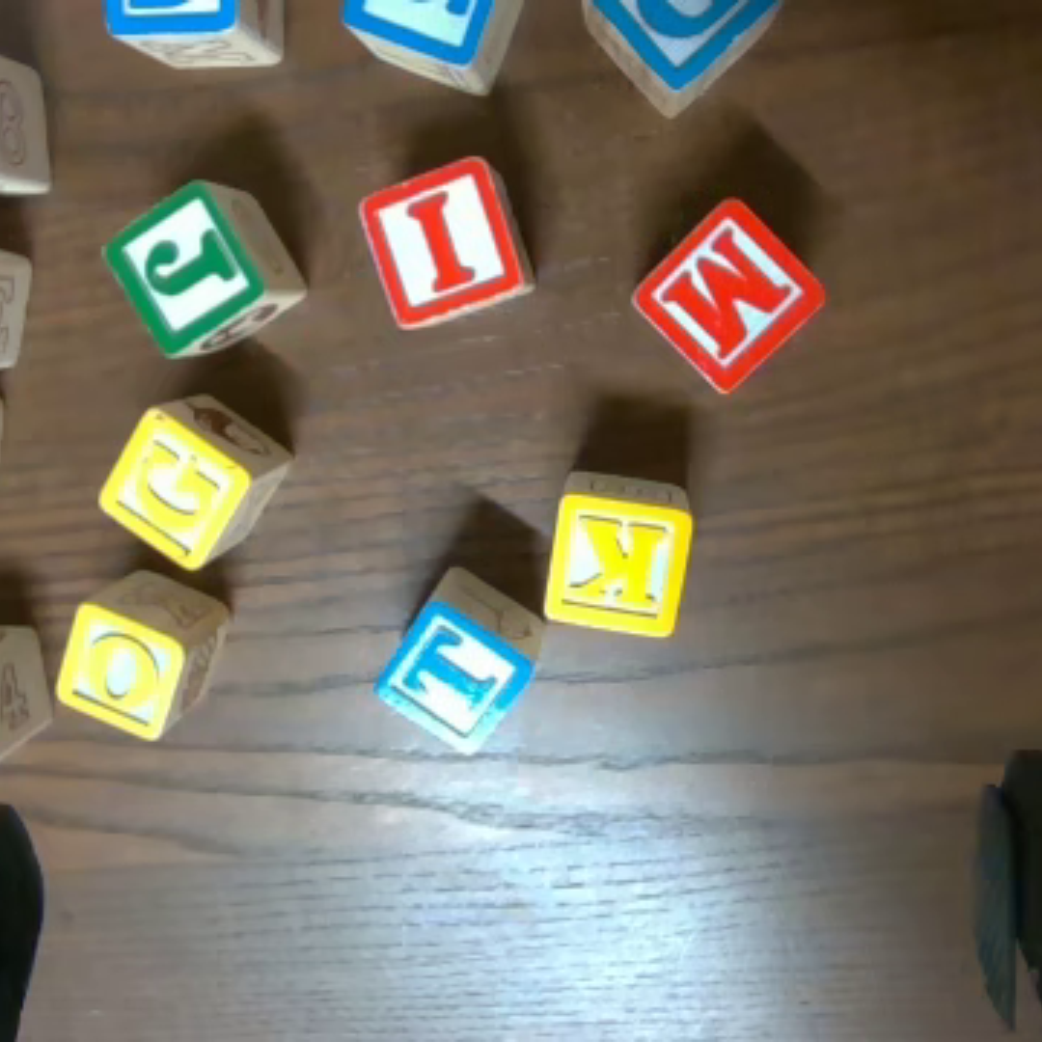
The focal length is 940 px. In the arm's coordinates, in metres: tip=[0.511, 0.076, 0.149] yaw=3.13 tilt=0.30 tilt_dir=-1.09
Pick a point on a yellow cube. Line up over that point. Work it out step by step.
Yellow cube: pixel (626, 522)
Going straight down, the gripper lands at: (565, 578)
Error right in the image ~ 0.013 m
Error up in the image ~ 0.013 m
Image right, in the arm's axes = (cos(yaw), sin(yaw)) = (cos(3.13), sin(3.13)) = (-1.000, 0.012)
Image up, in the arm's axes = (-sin(yaw), cos(yaw)) = (-0.012, -1.000)
Move = error right * image right + error up * image up = 0.013 * (-1.000, 0.012) + 0.013 * (-0.012, -1.000) = (-0.013, -0.013) m
Target = tip + move = (0.511, 0.076) + (-0.013, -0.013) = (0.498, 0.063) m
Length of the move = sqrt((-0.013)**2 + (-0.013)**2) = 0.018 m
Lined up before moving (within 0.02 m)? 0.018 < 0.02, so yes
